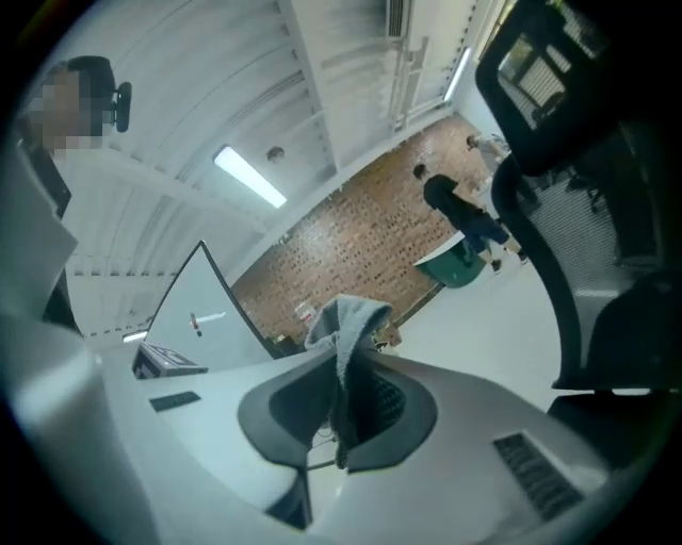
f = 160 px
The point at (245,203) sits 212 cm from the camera.
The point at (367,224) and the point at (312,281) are 133 cm apart.
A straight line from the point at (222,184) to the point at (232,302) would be 188 cm long.
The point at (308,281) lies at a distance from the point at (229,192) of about 180 cm.
